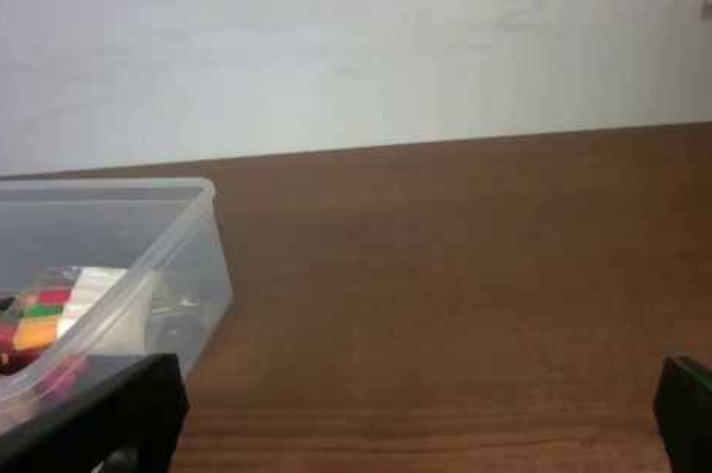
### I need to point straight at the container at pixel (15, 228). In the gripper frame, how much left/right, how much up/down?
Left by 326 mm and down by 115 mm

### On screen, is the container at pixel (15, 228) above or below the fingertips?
Above

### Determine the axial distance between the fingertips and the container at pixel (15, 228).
Around 276 mm

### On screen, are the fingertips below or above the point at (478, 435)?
Above

